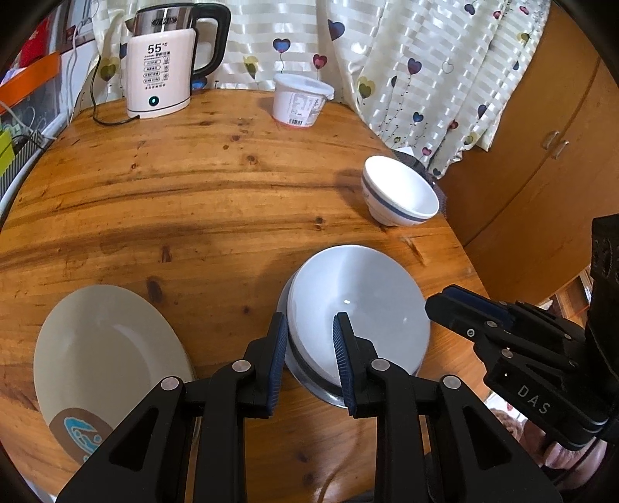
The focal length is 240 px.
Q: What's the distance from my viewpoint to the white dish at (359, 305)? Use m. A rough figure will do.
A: 0.17 m
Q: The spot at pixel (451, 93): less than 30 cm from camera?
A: no
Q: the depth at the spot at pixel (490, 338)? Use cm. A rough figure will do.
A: 9 cm
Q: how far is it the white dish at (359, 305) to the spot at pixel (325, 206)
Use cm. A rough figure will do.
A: 16 cm
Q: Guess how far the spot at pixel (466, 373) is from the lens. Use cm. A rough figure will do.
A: 22 cm
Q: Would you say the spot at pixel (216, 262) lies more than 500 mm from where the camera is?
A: no
